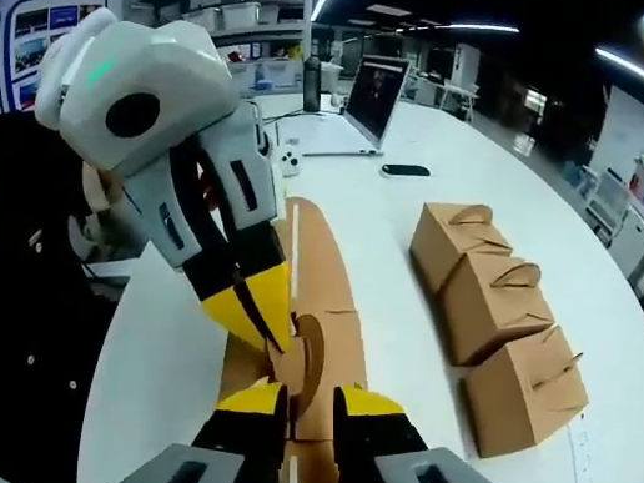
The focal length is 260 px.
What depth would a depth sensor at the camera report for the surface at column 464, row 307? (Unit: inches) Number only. 9.4
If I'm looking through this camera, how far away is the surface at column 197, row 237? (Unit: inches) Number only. 4.9
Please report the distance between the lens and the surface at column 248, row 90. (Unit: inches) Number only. 68.5
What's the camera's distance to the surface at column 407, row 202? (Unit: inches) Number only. 18.6
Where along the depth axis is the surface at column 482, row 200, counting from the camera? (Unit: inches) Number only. 20.5
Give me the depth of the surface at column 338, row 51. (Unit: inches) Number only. 193.6
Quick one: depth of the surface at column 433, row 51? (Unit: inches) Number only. 182.9
